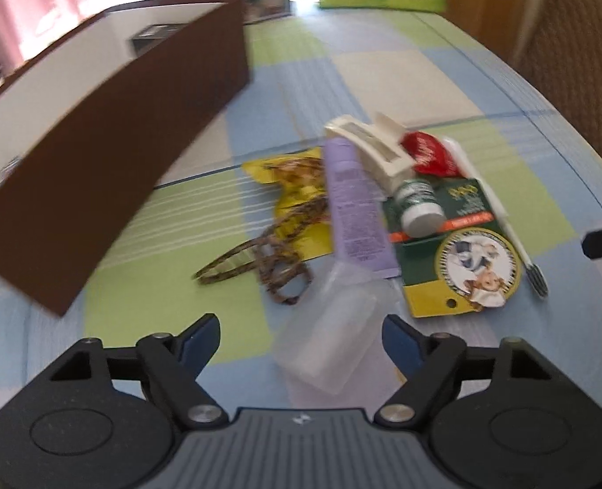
Between the long brown box at column 101, row 152 and the red packet at column 429, row 154, the more distant from the lens is the red packet.
Between the purple tube at column 354, row 205 and the spot at column 450, row 9, the more distant from the lens is the spot at column 450, row 9.
Between the white toothbrush at column 506, row 227 and the spot at column 559, row 141, the more distant from the lens is the spot at column 559, row 141.
Between the small green-and-white bottle at column 418, row 205 and the spot at column 309, row 96, the more distant from the lens is the spot at column 309, row 96.
Between the spot at column 191, row 416 and the brown patterned hair clip at column 273, row 262, the more distant from the lens is the brown patterned hair clip at column 273, row 262.
The spot at column 280, row 402 lies at roughly 184 millimeters from the camera.
